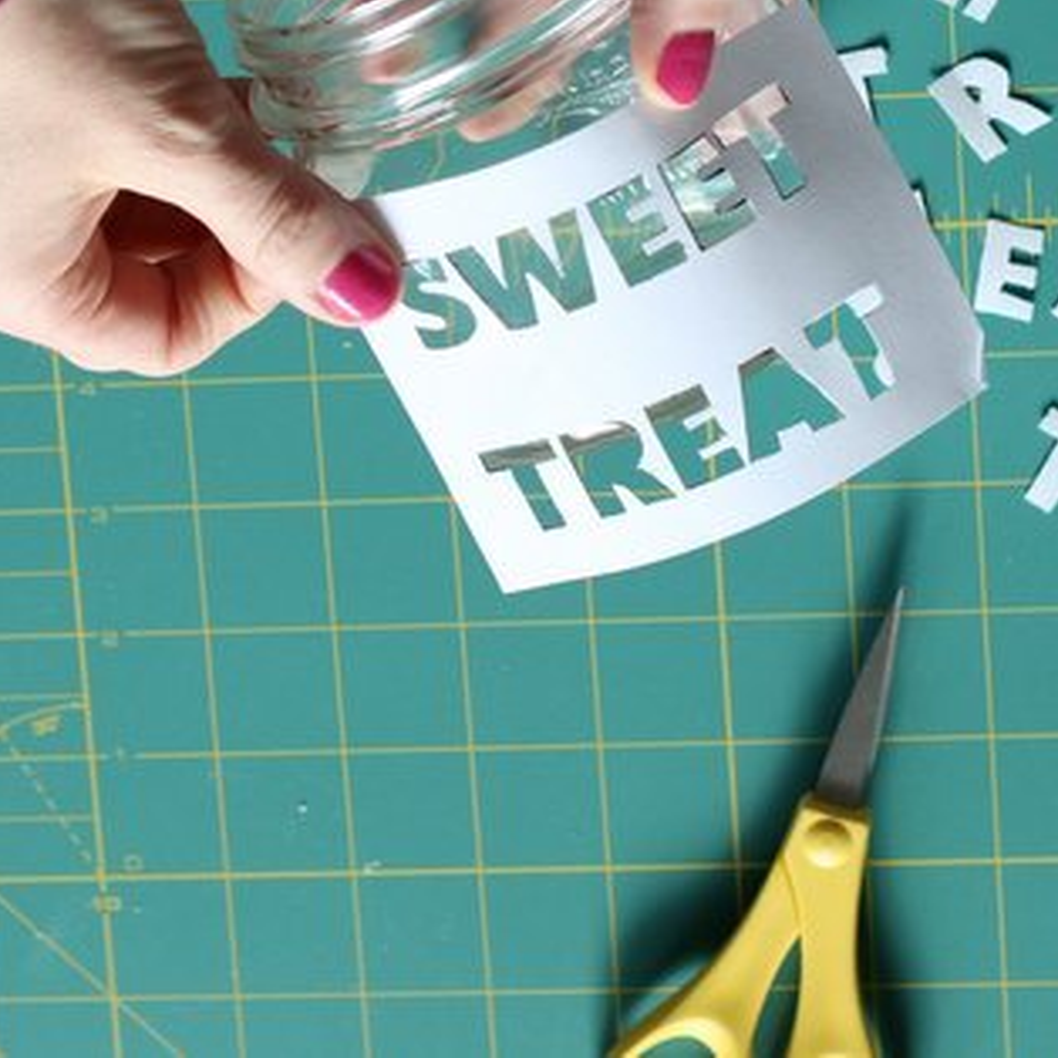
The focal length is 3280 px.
Measured from the camera, the spot at (264, 786) sits behind the glass mason jar at pixel (453, 1) by one hundred twenty-two millimetres.
distance from the glass mason jar at pixel (453, 1) to the scissor blade at pixel (864, 719) is roughly one hundred eighty-six millimetres
Of the two, the spot at (645, 348) and the spot at (803, 827), the farther is the spot at (803, 827).
From the viewpoint of this photo, the scissor blade is six hundred forty millimetres away.
